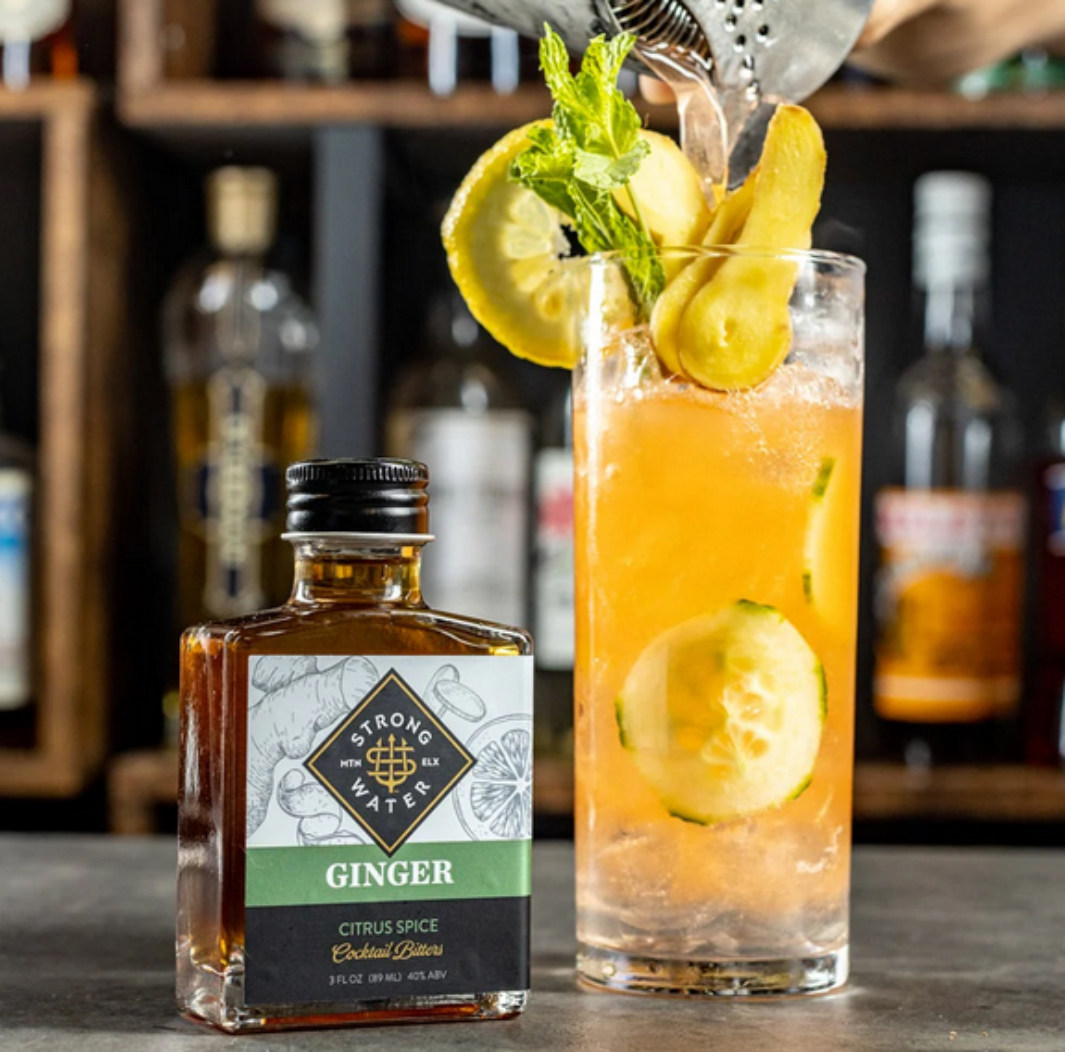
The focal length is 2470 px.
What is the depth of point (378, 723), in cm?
49.9
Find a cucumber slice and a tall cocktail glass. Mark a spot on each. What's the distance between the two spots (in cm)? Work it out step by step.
Cucumber slice: pixel (725, 713), depth ≈ 51.0 cm
Tall cocktail glass: pixel (719, 649), depth ≈ 51.1 cm
Difference across the image ≈ 1.3 cm
Depth difference = 51.1 − 51.0 = 0.1 cm
Distance = √(difference across the image² + depth difference²) = √(1.3² + 0.1²) = 1.3 cm
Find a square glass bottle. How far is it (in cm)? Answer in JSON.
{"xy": [356, 782], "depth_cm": 49.6}
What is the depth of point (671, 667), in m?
0.516
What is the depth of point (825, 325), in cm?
53.5
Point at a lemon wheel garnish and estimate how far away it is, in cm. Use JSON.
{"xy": [513, 260], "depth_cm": 56.0}
